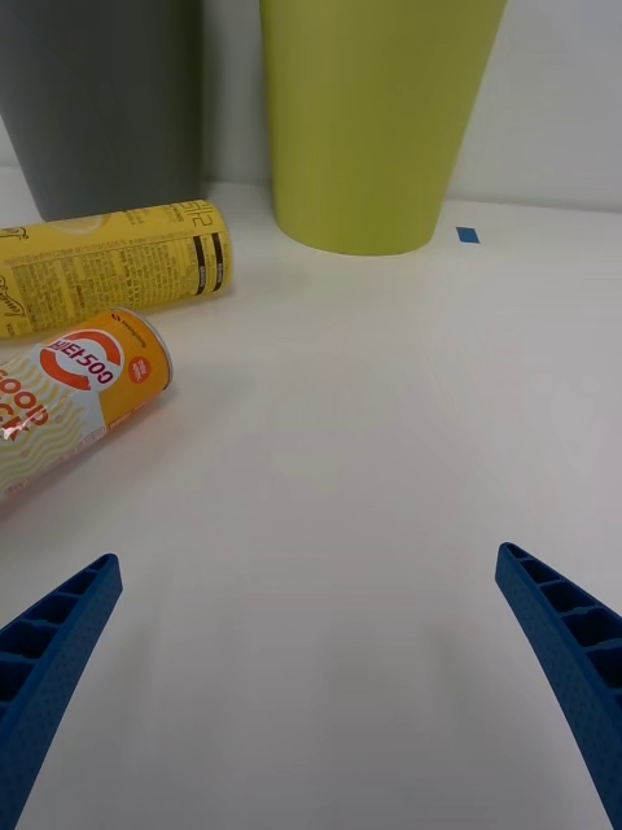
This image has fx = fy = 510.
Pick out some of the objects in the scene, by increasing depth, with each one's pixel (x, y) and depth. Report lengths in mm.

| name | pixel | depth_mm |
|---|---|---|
| orange beverage can | [60, 397] | 221 |
| yellow beverage can | [66, 272] | 305 |
| lime green bin | [371, 103] | 361 |

